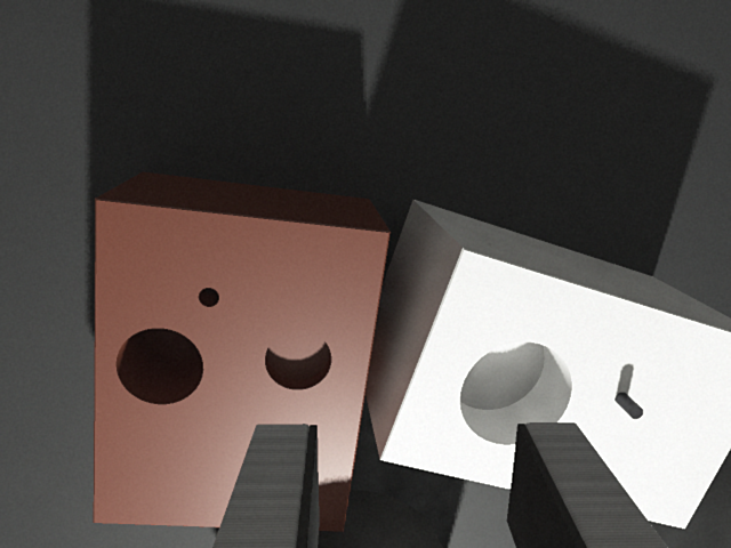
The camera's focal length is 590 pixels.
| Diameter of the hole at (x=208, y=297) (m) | 0.006 |
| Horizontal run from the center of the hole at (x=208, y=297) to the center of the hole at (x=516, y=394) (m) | 0.097 |
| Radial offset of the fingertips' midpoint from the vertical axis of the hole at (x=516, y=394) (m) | 0.060 |
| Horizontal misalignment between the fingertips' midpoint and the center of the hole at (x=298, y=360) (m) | 0.035 |
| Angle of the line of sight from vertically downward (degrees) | 19 |
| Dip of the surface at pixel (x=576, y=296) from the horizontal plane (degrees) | 0 |
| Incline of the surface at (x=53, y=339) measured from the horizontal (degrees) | 0 |
